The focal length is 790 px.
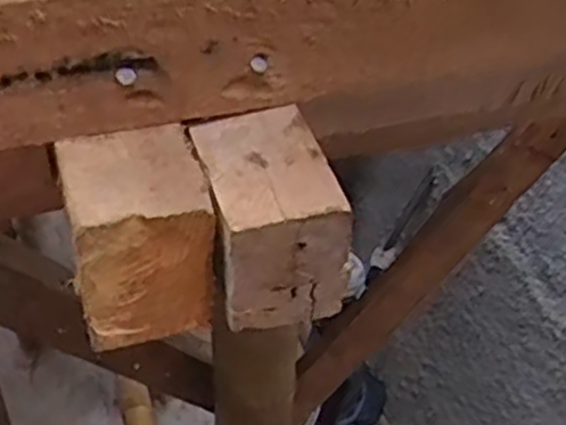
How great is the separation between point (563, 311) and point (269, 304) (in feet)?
7.936

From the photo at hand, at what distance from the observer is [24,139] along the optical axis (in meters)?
0.289

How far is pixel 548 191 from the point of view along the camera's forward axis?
2.498 metres

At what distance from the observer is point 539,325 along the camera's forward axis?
2.684 meters

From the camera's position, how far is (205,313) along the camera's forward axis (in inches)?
12.42

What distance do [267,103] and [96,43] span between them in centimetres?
7.5

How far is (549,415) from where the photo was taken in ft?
8.677

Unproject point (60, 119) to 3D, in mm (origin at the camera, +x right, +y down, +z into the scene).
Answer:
(-81, -34, 289)

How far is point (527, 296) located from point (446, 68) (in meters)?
2.427

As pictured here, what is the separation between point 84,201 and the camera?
0.272 metres

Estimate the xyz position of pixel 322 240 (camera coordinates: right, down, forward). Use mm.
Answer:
(15, 11, 292)

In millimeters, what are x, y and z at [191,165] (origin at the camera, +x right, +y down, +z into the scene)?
(-34, -17, 293)

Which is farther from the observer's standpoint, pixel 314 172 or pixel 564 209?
pixel 564 209

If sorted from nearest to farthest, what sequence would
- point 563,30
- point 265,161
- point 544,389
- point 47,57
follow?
point 47,57, point 265,161, point 563,30, point 544,389

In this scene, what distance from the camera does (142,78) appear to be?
29.0 centimetres

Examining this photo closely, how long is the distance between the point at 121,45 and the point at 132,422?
4.468 ft

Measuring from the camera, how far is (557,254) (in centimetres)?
248.4

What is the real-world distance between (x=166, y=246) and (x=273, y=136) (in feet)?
0.210

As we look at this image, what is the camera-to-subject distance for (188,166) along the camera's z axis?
29.2 centimetres

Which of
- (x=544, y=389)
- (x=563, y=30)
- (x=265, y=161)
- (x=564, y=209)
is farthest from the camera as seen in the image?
(x=544, y=389)

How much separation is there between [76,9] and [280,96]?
0.299ft

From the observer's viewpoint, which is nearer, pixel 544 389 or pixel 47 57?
pixel 47 57

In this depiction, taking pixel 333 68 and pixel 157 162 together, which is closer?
pixel 157 162
